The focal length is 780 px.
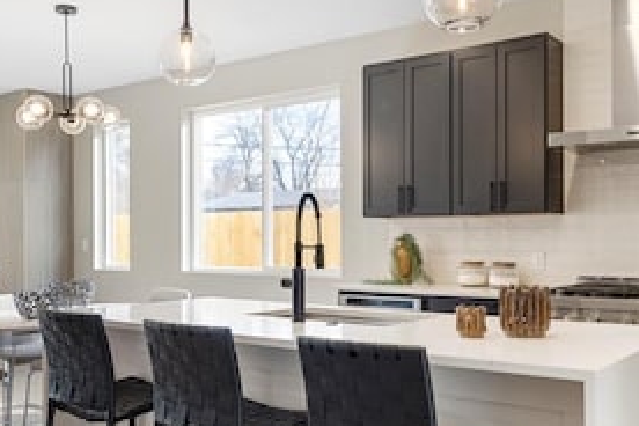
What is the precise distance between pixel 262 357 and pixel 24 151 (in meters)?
5.80

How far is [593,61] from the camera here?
187 inches

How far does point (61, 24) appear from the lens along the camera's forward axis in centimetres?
561

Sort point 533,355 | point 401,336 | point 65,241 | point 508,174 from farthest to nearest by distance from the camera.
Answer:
point 65,241 → point 508,174 → point 401,336 → point 533,355

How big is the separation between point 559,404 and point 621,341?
330mm

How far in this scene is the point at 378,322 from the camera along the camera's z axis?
294 centimetres

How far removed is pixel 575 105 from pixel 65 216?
214 inches

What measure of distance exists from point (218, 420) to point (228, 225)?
440cm

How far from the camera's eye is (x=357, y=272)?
5.76 meters

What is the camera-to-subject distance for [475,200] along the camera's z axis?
485cm

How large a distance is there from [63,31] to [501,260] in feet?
11.6

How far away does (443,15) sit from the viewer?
8.49 feet

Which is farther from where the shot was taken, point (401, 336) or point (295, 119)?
point (295, 119)

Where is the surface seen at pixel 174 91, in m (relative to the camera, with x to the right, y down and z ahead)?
(-1.32, -1.09, 7.16)

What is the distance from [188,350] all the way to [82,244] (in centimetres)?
603

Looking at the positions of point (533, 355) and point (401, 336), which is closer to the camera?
point (533, 355)

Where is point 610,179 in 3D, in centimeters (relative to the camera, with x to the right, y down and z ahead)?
(172, -19, 466)

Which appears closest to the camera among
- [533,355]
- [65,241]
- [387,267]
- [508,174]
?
[533,355]

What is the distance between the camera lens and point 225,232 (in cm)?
677

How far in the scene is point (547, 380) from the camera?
7.14 feet

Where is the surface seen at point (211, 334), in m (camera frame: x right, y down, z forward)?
(-0.34, 0.38, 2.39)

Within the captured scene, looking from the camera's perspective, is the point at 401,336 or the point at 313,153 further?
the point at 313,153

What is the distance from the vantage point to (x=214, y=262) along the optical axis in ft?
22.5
